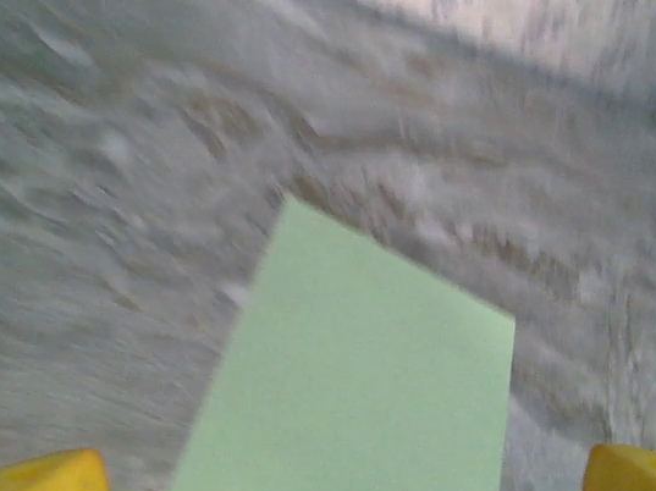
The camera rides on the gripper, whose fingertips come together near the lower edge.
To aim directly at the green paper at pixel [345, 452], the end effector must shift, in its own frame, down.
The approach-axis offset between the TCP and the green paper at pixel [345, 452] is 13.4 cm.
